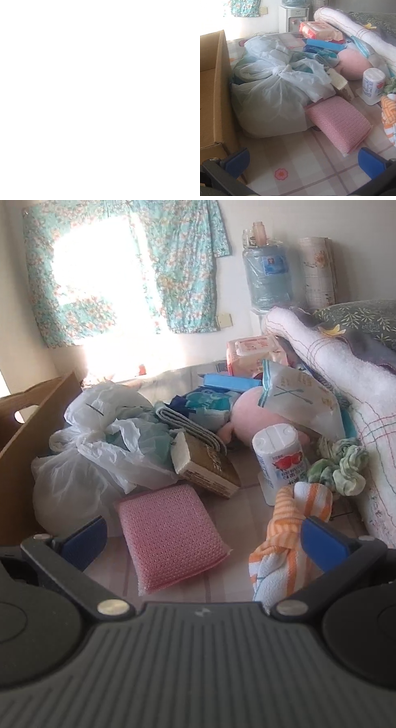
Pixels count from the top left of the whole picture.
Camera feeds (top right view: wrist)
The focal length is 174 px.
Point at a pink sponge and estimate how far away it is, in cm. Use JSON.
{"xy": [338, 122], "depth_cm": 27.7}
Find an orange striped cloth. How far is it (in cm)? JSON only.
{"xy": [393, 127], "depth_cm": 28.5}
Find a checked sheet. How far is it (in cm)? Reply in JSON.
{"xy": [302, 173], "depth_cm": 25.5}
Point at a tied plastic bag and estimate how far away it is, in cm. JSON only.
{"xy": [270, 92], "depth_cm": 26.9}
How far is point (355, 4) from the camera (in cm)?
181.6
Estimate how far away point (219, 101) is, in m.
0.20
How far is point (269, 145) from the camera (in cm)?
28.7
